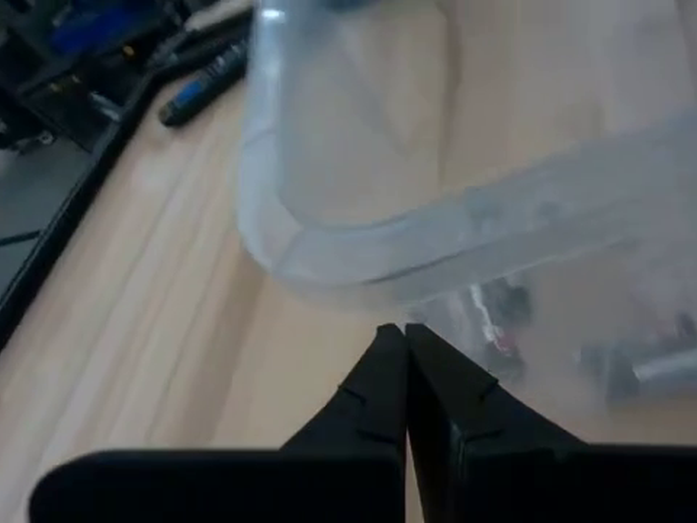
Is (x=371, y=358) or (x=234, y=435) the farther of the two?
(x=234, y=435)

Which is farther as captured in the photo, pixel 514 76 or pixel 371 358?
pixel 514 76

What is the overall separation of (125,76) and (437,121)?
246.8cm

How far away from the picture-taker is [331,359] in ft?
0.80

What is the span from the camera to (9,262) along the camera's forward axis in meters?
2.62

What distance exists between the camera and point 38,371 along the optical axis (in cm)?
36.6

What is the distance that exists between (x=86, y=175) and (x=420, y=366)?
540mm

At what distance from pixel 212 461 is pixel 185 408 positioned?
262 mm

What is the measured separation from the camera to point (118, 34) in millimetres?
2226

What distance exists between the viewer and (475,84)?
318 millimetres

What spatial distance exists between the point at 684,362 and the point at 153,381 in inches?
11.11

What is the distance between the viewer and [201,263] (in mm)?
347

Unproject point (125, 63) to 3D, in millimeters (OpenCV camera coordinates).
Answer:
(-1067, -949, 2249)

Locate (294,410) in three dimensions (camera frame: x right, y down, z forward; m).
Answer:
(-0.028, 0.076, 0.239)

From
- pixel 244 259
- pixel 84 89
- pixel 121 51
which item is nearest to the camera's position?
pixel 244 259

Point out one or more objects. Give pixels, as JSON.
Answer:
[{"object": "rounded corner wall", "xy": [363, 284]}]

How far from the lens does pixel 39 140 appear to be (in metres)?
3.54

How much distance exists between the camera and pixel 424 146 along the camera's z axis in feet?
1.00
